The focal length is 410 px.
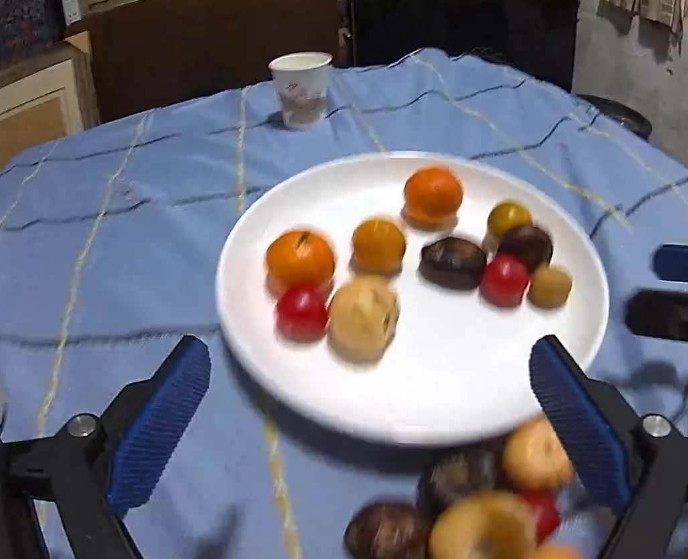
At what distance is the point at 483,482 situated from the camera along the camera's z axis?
0.17 meters

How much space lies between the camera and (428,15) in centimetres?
114.2

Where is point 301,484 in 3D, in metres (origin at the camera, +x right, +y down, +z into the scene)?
(-0.023, 0.107, 0.194)

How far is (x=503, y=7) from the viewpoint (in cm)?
117.6

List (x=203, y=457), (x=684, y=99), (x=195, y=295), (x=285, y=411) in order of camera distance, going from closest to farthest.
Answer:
(x=203, y=457)
(x=285, y=411)
(x=195, y=295)
(x=684, y=99)

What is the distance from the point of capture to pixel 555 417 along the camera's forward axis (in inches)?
3.69

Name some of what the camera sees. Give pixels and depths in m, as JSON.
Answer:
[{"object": "table", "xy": [107, 223], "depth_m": 0.355}, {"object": "white plate", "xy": [441, 389], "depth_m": 0.220}, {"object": "counter", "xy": [107, 256], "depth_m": 0.320}]

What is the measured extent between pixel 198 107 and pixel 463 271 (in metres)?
0.48

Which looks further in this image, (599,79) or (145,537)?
(599,79)

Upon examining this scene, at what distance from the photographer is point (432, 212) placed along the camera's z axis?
11.99 inches

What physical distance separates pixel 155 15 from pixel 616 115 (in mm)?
1681

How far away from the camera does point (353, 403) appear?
0.21 metres

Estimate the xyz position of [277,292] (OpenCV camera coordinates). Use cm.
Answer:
(-4.4, 0.9, 26.9)

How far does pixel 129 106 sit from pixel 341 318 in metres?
1.24

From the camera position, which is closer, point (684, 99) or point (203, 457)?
point (203, 457)

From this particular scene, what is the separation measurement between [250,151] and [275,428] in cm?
33.0

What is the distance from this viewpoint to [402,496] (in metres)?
0.19

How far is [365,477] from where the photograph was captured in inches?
7.70
